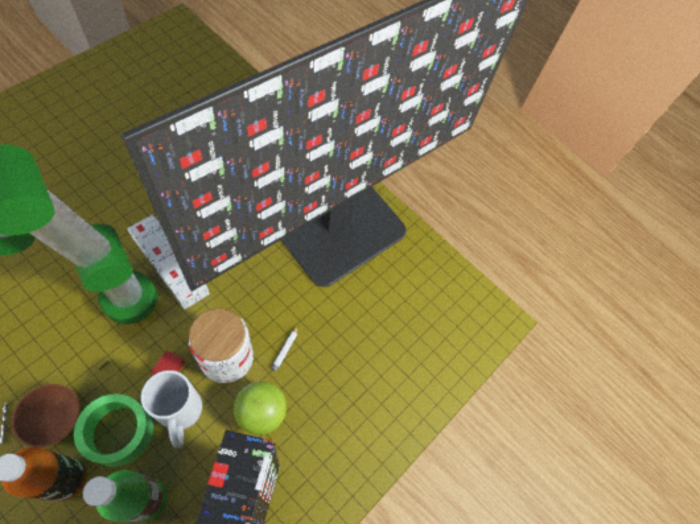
camera-nearest of the bottle at [127, 496] and the block at [168, 363]:
The bottle
lens-to-bowl at [45, 415] distance:
867 millimeters
line length the spot at pixel [449, 477] to the bowl at [45, 415]:
1018 millimeters
the spot at pixel [449, 477] camera range:
1468 millimeters
the spot at pixel [198, 153] camera distance:
606 millimeters
